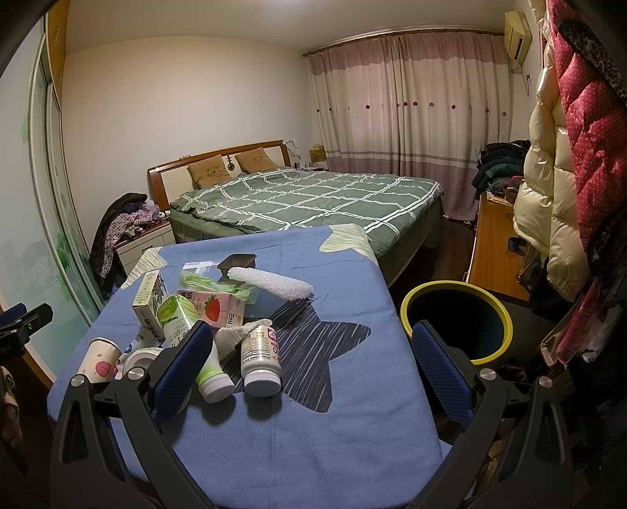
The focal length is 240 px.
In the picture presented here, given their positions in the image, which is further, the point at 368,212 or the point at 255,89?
the point at 255,89

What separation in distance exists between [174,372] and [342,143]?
3.718 m

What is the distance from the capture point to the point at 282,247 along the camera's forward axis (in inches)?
22.98

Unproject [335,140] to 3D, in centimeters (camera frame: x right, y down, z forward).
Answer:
(37.0, -177.5, 338.0)

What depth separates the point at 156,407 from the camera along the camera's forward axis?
0.063 metres

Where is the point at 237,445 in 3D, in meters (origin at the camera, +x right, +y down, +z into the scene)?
(-0.079, 0.202, 0.189)

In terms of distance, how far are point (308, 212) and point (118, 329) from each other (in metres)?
1.245

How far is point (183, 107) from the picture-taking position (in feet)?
6.703

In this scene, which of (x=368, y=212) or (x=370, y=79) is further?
(x=370, y=79)

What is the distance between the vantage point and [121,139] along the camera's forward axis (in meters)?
1.644

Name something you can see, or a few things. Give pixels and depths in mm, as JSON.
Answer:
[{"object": "white-capped supplement bottle", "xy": [260, 358], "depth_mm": 248}, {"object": "yellow-rimmed dark bin", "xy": [501, 313], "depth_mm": 368}]

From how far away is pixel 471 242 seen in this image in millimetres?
2228

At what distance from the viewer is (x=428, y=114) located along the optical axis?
2.372 m

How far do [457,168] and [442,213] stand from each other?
0.794m

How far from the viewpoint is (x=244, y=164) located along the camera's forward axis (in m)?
2.720

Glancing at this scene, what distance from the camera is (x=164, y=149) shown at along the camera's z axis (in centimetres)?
205.9

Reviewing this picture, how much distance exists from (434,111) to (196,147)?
289.8 centimetres

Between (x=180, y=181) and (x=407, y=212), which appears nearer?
(x=407, y=212)
